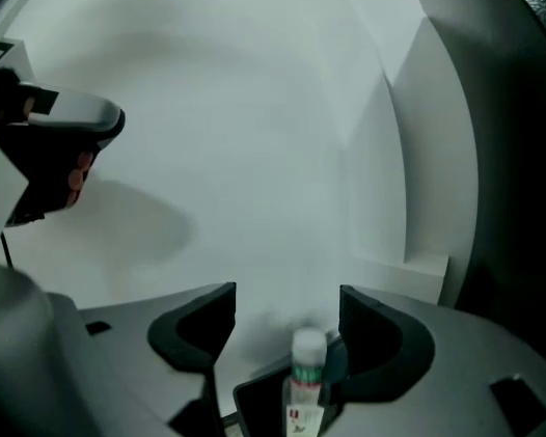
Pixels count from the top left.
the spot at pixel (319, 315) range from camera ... 426 mm
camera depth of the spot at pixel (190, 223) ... 279 mm
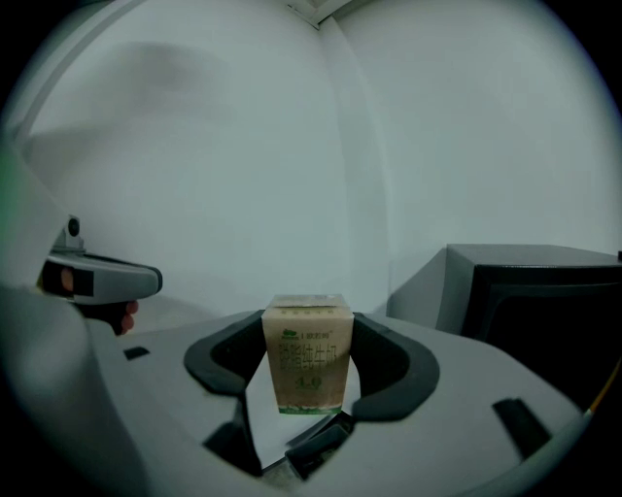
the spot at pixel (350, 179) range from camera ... 510 mm
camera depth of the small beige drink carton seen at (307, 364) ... 74 mm
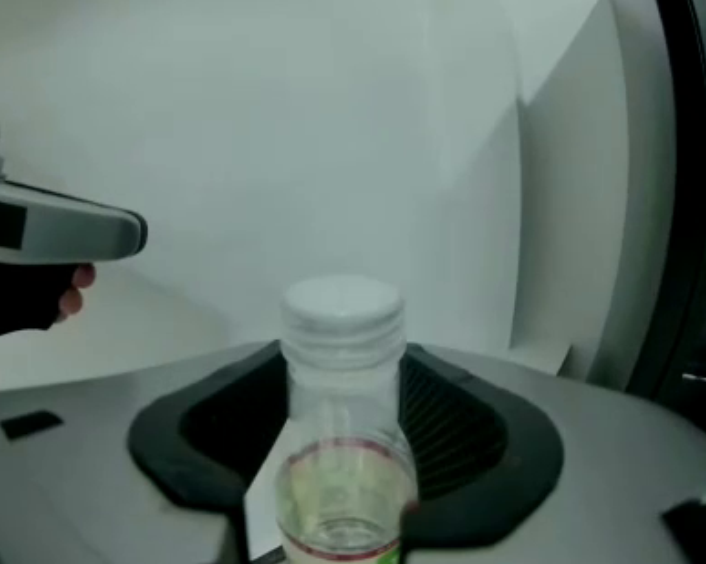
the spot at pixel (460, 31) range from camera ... 338 mm
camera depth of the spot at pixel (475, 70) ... 357 mm
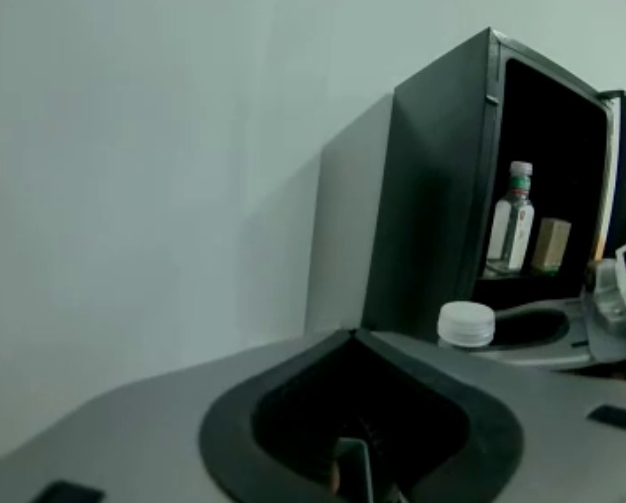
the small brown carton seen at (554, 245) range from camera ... 416 mm
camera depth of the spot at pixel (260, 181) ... 548 mm
